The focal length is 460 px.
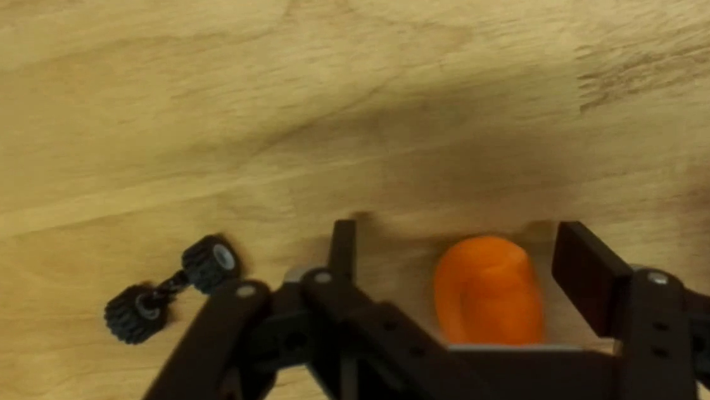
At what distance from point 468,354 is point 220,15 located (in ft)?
0.475

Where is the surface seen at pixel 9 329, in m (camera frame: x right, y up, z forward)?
(-0.147, -0.055, 0.205)

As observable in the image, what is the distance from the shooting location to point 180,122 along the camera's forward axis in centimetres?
18.0

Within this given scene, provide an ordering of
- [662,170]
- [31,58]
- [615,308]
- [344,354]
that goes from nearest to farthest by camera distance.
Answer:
[344,354], [615,308], [662,170], [31,58]

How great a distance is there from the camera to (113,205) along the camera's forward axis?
0.189m

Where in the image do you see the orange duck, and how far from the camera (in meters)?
(489, 290), 0.150 meters

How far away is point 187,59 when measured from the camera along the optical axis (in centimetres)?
17.5

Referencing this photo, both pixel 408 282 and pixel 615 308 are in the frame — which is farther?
pixel 408 282

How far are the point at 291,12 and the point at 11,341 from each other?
0.183 m

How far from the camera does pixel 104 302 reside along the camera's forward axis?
19.7 centimetres

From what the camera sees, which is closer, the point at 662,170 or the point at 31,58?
the point at 662,170

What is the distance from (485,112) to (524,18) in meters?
0.034

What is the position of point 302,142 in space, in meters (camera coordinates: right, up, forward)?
(-0.020, 0.022, 0.175)

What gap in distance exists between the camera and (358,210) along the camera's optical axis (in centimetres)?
17.7

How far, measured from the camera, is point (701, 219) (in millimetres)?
163

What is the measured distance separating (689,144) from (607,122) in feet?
0.097

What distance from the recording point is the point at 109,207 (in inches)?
7.45

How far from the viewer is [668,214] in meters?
0.164
